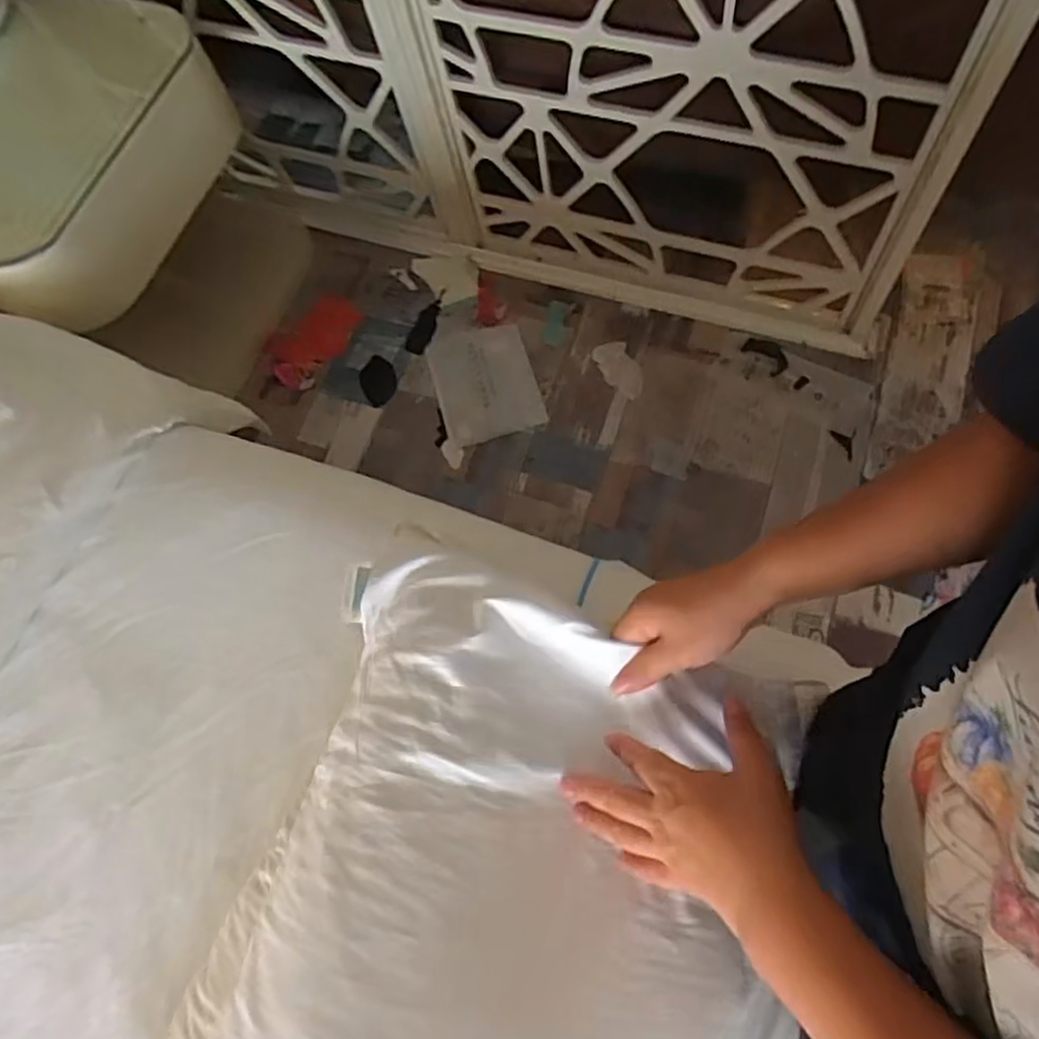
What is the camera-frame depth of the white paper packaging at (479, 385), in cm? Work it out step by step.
Opposite edges: (466, 326), (497, 438)
Physical span across the line of sight ≈ 25.0 cm
Span in pixels = √((497 - 466)² + (438 - 326)²) = 116 px
Focal length ≈ 710 px
Depth = focal length × physical span / span in pixels = 710 × 25.0 / 116 = 153.0 cm
